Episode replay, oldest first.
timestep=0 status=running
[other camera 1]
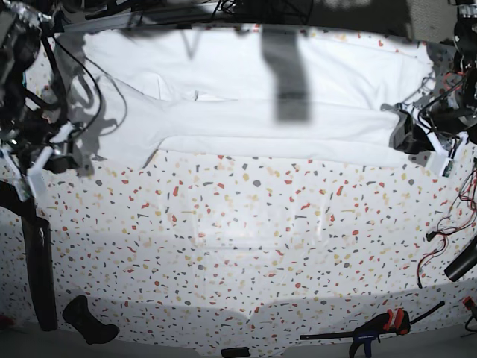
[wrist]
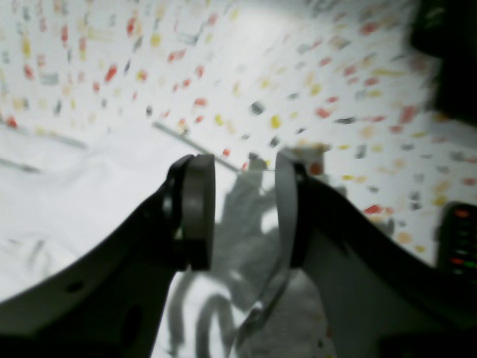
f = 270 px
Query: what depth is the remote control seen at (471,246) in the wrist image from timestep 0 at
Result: Roughly 24.5 cm from the viewpoint.
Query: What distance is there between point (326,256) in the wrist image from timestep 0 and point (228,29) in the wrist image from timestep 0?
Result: I'd say 29.6 cm.
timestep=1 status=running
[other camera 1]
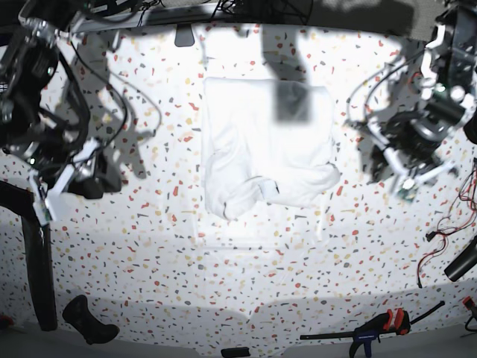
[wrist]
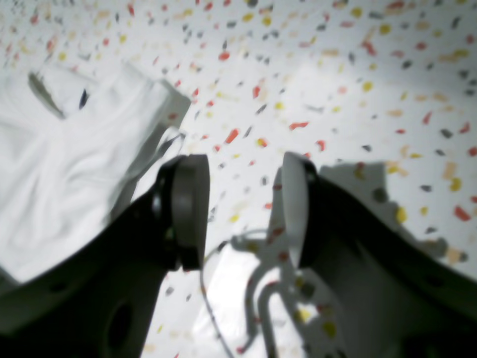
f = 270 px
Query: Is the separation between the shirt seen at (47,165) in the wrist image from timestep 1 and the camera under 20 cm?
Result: no
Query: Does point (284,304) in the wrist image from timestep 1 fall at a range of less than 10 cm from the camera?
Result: no
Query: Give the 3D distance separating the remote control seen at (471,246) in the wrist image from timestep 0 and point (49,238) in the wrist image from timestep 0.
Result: Approximately 39.2 cm.
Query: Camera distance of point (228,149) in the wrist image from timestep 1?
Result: Roughly 29.1 cm.
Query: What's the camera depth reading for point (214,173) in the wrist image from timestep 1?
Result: Looks like 28.7 cm.
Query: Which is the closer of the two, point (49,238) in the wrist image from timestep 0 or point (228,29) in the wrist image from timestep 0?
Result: Should be point (49,238) in the wrist image from timestep 0.
